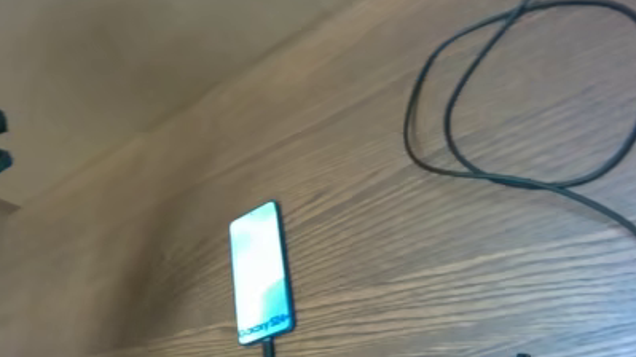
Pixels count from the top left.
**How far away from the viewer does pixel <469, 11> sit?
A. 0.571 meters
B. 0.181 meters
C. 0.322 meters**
A

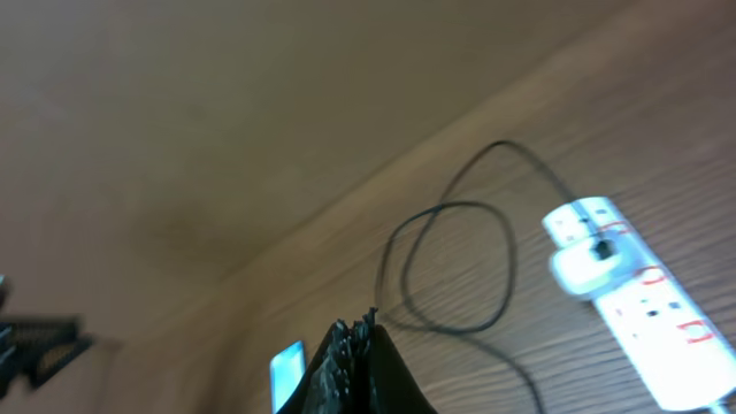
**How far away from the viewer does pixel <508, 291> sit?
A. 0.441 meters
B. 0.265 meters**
A

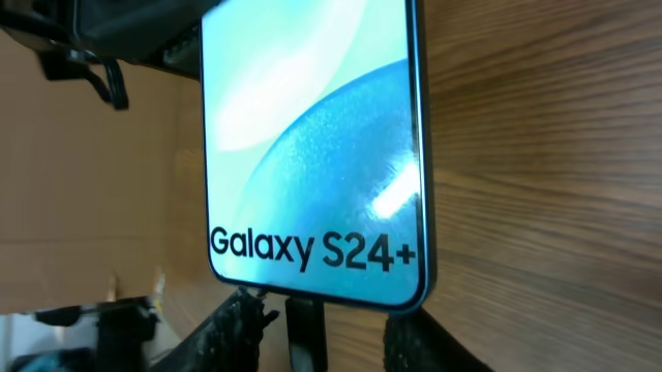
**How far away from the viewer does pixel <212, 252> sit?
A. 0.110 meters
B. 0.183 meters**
A

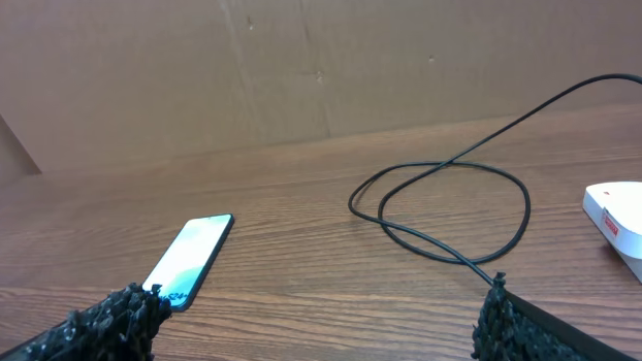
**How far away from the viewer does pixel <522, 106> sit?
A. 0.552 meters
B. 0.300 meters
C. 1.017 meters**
A

